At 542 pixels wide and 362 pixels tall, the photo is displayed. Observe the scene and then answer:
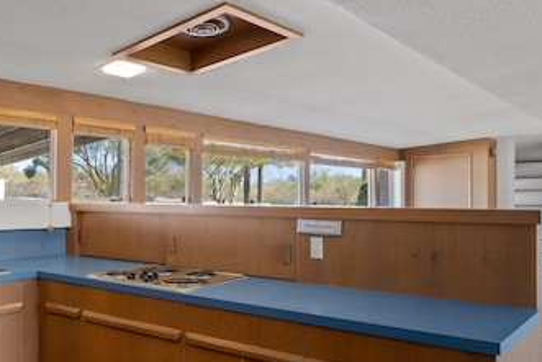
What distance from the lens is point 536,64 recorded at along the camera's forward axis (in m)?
2.48

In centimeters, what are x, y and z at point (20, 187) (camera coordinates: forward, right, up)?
(380, -196, -5)

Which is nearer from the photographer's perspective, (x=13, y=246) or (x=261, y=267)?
(x=261, y=267)

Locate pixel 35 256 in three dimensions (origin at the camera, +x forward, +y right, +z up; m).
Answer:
(3.72, -1.81, -0.58)

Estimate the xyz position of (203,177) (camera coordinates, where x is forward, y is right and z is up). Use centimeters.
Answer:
(551, -75, 3)

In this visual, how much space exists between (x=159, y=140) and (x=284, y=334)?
130 inches

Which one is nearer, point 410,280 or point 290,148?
point 410,280

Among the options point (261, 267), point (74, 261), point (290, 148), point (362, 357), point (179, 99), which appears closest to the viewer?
point (362, 357)

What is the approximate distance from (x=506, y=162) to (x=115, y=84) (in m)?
6.66

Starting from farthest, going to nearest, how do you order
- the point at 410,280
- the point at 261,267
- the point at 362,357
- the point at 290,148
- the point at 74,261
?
1. the point at 290,148
2. the point at 74,261
3. the point at 261,267
4. the point at 410,280
5. the point at 362,357

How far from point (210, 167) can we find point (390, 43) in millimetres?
3028

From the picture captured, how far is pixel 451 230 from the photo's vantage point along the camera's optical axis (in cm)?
210

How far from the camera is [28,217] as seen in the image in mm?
3634

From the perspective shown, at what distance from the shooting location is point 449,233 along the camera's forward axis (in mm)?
2109

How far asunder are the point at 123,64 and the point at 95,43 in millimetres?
391

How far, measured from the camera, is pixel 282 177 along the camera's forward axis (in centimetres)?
687

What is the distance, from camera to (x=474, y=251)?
2.05 metres

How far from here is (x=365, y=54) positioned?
3346mm

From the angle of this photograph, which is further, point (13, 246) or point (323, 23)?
point (13, 246)

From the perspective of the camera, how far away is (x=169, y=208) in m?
3.15

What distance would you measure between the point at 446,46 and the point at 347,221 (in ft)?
2.88

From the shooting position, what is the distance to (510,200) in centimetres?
849

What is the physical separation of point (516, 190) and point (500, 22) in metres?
8.65
